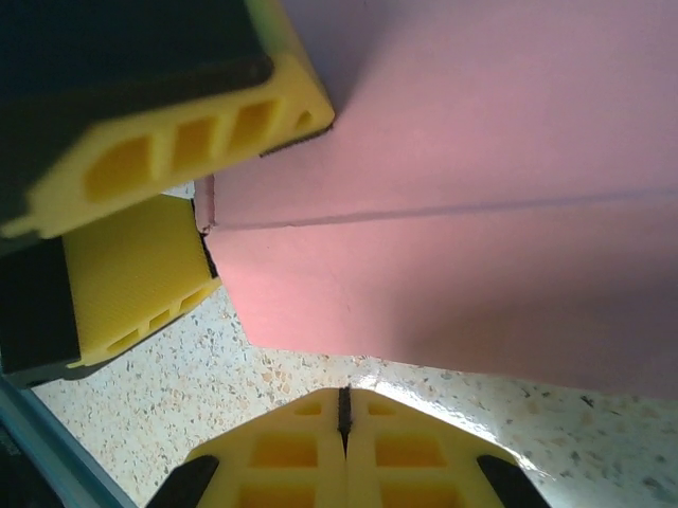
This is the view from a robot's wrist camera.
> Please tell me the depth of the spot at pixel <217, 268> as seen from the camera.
Roughly 4.9in from the viewpoint.
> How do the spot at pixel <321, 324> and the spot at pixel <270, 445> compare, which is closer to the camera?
That's the spot at pixel <270, 445>.
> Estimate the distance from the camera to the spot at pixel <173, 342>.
It's roughly 7.8in from the lens.
